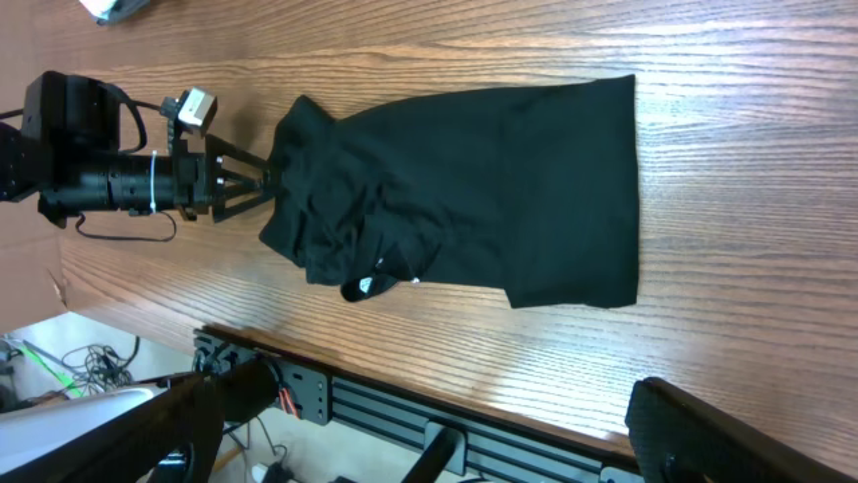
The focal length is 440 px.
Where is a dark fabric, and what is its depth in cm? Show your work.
Pixel: (465, 188)
Opposite edges: (449, 94), (449, 282)
Apparent size = 282 − 94 = 188 px
True size ≈ 18.1 cm
Depth = focal length × true size / apparent size = 440 × 18.1 / 188 = 42.4 cm
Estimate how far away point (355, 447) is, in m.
1.529
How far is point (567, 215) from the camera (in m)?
0.364
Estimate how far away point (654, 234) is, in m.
0.358
